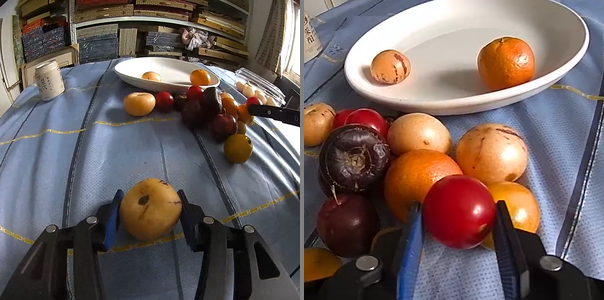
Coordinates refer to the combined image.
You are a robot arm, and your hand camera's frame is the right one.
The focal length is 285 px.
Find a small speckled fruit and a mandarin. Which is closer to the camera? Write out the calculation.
Small speckled fruit: at (390, 66), depth ≈ 26.4 cm
Mandarin: at (505, 62), depth ≈ 21.4 cm
Compare the depths: 21.4 < 26.4
Closer to the camera: mandarin
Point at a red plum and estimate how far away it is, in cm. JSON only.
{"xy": [458, 217], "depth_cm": 10.6}
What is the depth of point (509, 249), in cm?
8.9
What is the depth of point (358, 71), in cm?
27.6
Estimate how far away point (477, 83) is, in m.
0.255
